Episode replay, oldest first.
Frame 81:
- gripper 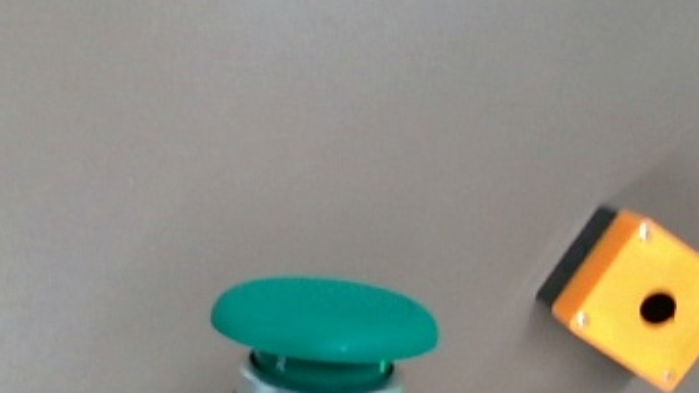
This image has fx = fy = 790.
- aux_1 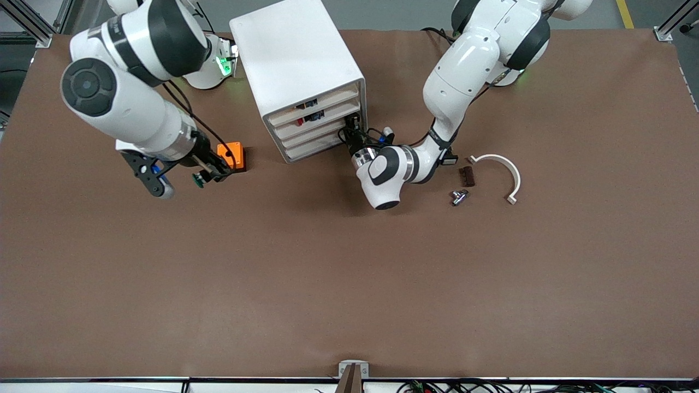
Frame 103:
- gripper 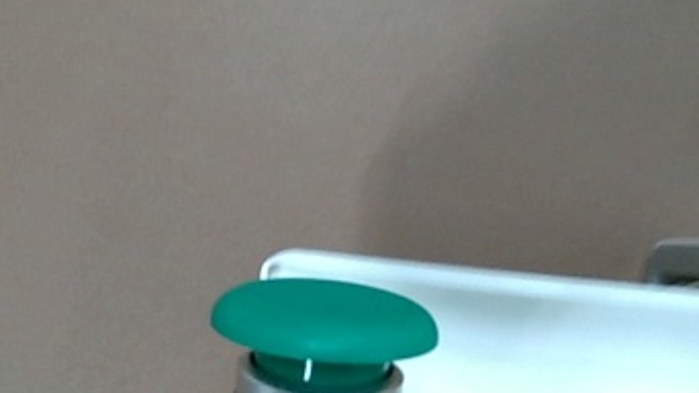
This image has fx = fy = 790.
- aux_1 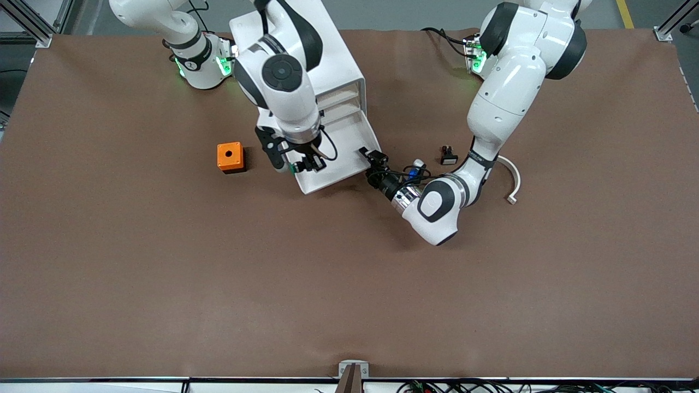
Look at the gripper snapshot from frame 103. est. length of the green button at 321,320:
38 millimeters
